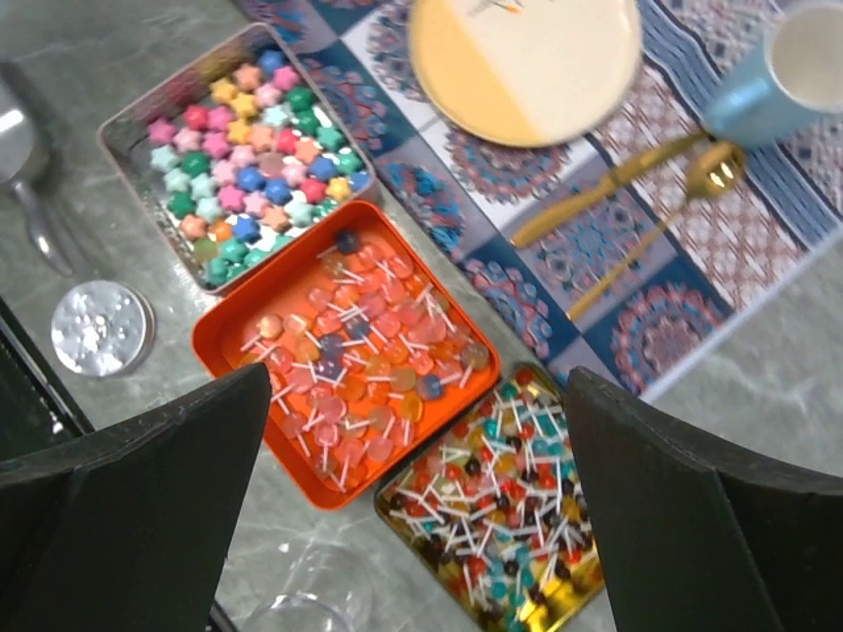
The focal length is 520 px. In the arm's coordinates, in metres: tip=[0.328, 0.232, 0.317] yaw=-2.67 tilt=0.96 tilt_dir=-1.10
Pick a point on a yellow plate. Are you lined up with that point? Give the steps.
Yellow plate: at (524, 73)
Where the gripper would land if lowered vertically: (428, 364)
Gap right in the image ~ 0.086 m
Gap up in the image ~ 0.261 m
Image right, in the arm's axes = (cos(yaw), sin(yaw)) = (cos(-2.67), sin(-2.67)) = (-0.891, -0.454)
Image up, in the arm's axes = (-sin(yaw), cos(yaw)) = (0.454, -0.891)
Move = gap right * image right + gap up * image up = 0.086 * (-0.891, -0.454) + 0.261 * (0.454, -0.891) = (0.042, -0.272) m
New position = tip + move = (0.328, 0.232) + (0.042, -0.272) = (0.370, -0.040) m
Distance to move = sqrt(0.042**2 + (-0.272)**2) = 0.275 m
Lined up (within 0.02 m)? 0.275 >= 0.02, so no
